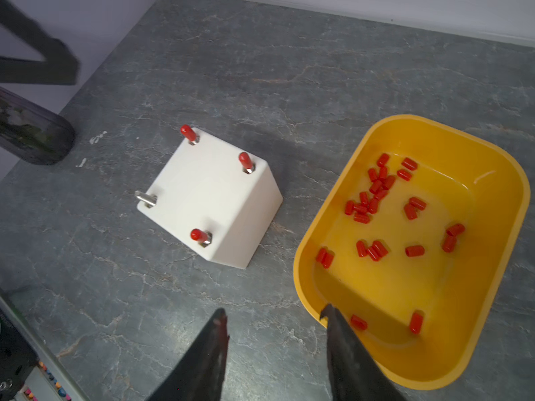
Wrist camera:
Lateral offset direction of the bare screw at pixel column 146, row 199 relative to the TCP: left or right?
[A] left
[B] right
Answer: A
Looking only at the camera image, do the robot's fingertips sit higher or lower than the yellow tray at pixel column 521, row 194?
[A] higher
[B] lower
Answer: B
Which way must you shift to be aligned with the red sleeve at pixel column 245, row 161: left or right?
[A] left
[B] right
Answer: A
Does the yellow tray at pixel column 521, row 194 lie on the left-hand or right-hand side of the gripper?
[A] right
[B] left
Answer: A
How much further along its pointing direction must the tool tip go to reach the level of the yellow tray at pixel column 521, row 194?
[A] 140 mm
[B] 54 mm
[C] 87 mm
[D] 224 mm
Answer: A
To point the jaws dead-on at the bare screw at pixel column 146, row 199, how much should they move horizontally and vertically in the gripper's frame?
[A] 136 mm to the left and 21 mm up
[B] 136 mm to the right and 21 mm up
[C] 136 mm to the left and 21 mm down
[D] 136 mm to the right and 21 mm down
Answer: C
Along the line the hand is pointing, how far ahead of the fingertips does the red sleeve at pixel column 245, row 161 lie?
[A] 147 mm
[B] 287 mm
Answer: A
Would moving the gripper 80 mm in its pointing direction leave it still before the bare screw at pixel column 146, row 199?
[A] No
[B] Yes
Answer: B
